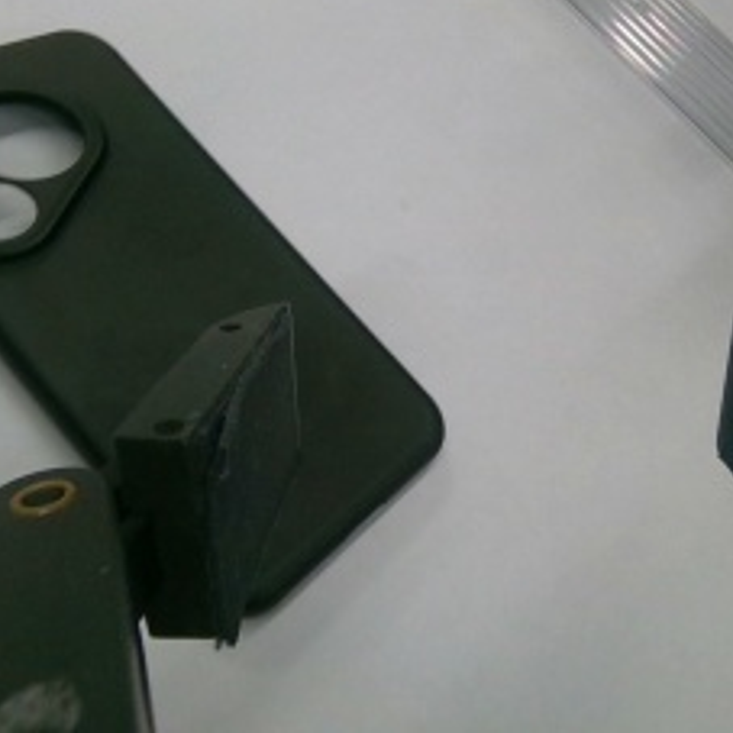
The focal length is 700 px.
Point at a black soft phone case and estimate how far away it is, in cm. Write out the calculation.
Location: (150, 253)
Edges: (21, 375), (231, 184)
Size in pixels = √((231 - 21)² + (375 - 184)²) = 284 px
Actual size ≈ 7.6 cm
Distance from the camera = focal length × actual size / size in pixels = 700 × 7.6 / 284 = 18.7 cm
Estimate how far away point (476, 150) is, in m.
0.265
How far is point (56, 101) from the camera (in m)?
0.189
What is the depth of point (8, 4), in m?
0.213
